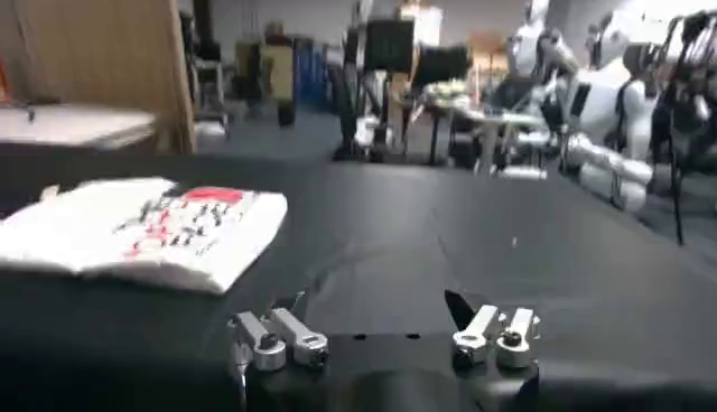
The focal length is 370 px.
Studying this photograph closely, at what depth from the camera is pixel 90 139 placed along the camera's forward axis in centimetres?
93.6

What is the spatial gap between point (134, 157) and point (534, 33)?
118.33 inches

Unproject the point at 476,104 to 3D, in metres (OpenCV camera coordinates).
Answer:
(0.694, -0.637, 2.187)

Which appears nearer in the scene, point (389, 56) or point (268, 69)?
point (389, 56)

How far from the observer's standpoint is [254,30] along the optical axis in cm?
705.6

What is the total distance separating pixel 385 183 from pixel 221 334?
18.63 inches

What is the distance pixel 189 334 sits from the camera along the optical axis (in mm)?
300

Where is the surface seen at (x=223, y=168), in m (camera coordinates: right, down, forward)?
(-0.277, -0.085, 0.733)

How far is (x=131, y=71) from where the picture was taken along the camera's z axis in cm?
150.3

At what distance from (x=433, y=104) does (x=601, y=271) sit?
6.499 ft

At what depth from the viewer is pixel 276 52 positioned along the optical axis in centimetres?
715.3

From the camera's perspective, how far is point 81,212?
444mm

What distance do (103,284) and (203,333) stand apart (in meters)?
0.13

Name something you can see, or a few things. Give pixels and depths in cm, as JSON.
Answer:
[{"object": "T-shirt", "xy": [140, 231], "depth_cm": 41.4}]

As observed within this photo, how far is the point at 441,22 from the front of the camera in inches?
261.02

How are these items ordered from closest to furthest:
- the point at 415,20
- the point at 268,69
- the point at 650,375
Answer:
the point at 650,375
the point at 415,20
the point at 268,69

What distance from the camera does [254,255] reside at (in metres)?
0.42
